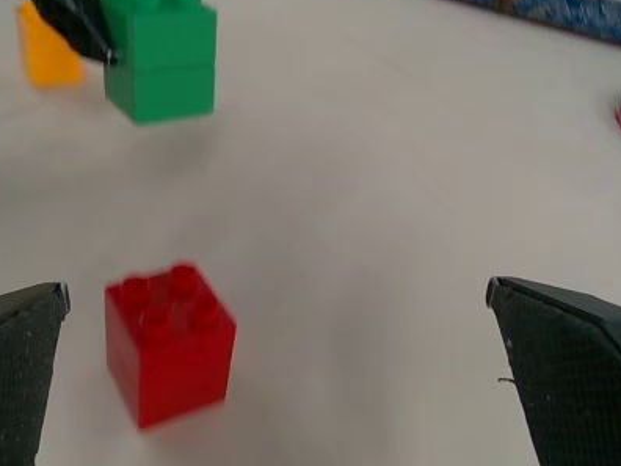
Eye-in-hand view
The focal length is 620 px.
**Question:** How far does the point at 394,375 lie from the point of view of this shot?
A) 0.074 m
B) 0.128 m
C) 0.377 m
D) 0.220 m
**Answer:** D

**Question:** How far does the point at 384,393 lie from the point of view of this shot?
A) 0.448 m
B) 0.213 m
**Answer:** B

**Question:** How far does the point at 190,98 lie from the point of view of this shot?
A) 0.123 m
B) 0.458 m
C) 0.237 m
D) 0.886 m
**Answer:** C

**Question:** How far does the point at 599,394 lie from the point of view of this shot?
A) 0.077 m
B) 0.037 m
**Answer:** A

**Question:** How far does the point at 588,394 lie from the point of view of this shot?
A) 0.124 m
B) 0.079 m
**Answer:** B

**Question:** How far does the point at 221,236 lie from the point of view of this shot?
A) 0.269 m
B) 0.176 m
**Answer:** A

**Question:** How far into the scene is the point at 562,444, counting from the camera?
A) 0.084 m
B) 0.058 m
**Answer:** A

